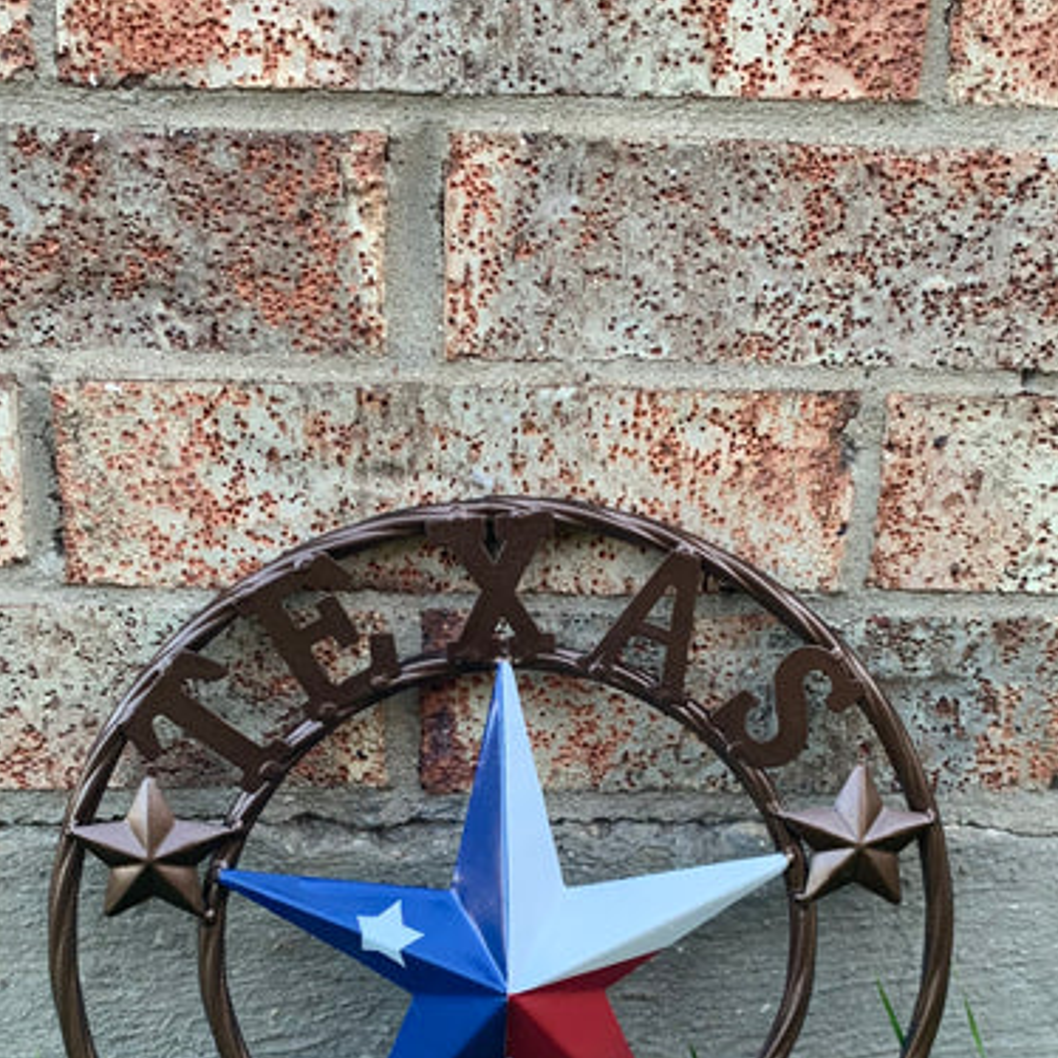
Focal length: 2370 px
Prompt: In the real world, how wide is the small bronze star at <151, 852>? A rough figure will do.
Response: ~48 mm.

Prompt: Camera-to-outer ring of decor at <414, 677> range? A rough figure will do.
Response: ~709 mm.

